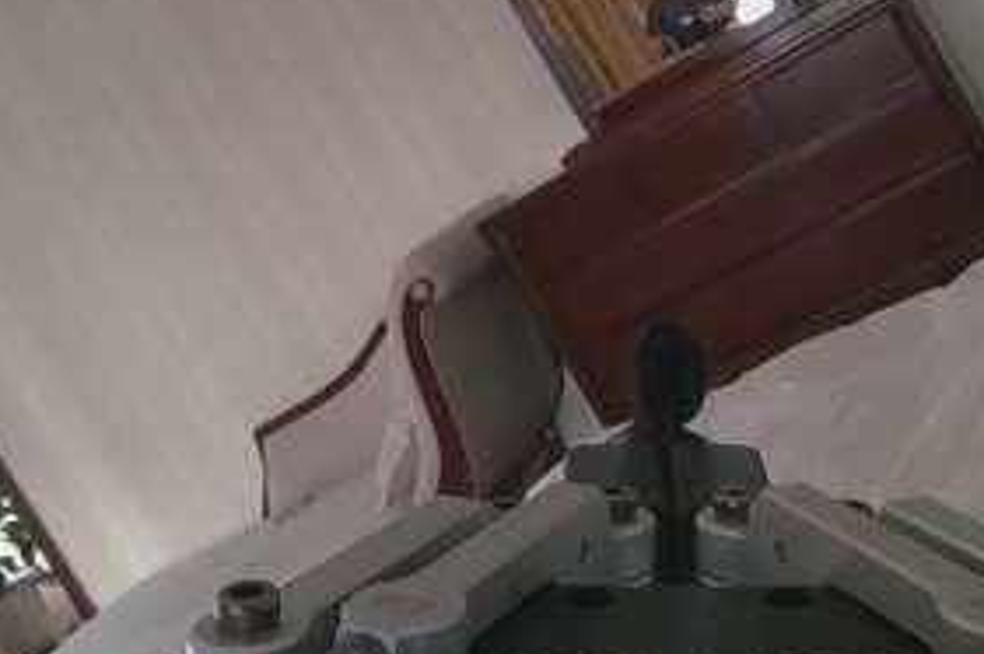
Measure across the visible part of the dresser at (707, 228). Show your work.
True size ≈ 112.0 cm
Edges: (547, 317), (958, 90)
Size in pixels = √((958 − 547)² + (317 − 90)²) = 470 px
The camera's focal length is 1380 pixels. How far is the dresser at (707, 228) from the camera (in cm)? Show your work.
Depth = focal length × true size ÷ size in pixels = 1380 × 112.0 ÷ 470 = 328.9 cm
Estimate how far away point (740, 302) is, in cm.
324.1
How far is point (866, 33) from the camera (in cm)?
306.0
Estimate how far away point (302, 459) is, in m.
4.05
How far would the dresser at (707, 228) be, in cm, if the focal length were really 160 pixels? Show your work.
Depth = focal length × true size ÷ size in pixels = 160 × 112.0 ÷ 470 = 38.1 cm
